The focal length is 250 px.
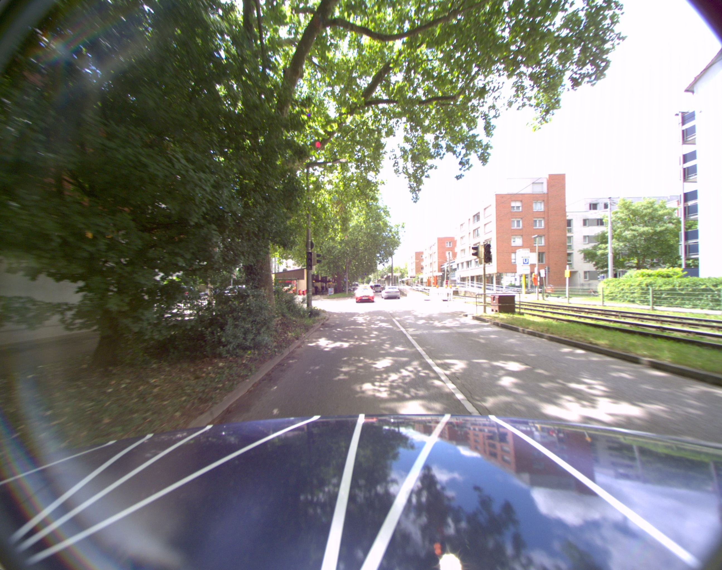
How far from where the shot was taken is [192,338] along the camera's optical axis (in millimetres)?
4831

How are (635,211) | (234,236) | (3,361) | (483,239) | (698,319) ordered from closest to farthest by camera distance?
1. (234,236)
2. (3,361)
3. (698,319)
4. (635,211)
5. (483,239)

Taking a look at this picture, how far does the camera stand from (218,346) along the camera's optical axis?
497 centimetres

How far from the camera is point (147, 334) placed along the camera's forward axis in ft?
11.7

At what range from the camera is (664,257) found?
29.9 metres

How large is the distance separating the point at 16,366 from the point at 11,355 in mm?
1487

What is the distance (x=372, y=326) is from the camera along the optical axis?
33.3 feet

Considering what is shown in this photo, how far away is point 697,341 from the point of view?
6801 mm

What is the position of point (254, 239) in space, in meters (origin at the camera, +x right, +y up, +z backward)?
(-2.10, 0.95, -4.95)

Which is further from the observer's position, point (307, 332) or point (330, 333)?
point (330, 333)

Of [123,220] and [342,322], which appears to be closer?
[123,220]

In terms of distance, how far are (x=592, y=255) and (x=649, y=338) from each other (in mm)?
38117

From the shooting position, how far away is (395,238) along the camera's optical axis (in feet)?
132

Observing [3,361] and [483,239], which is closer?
[3,361]

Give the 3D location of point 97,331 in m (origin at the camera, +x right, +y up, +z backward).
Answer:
(-3.69, -0.61, -3.52)

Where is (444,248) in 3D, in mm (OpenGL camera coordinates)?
(23763, 11440, -73265)

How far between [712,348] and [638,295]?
11071 millimetres

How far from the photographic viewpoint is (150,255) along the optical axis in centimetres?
373

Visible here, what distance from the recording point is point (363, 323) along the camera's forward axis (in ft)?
36.1

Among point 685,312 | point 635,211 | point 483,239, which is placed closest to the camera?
point 685,312

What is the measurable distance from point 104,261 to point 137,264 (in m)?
0.78

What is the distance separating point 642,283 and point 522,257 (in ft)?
33.2

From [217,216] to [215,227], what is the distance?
1.41 meters
